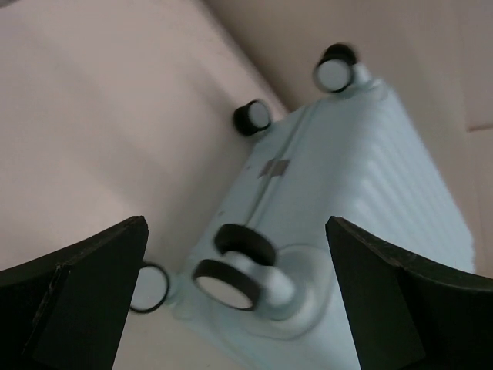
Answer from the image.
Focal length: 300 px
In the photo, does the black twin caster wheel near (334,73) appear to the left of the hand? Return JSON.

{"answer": false}

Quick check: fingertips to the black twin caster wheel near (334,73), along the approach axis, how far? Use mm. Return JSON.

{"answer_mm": 273}

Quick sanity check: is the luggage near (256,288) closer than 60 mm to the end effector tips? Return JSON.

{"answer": false}

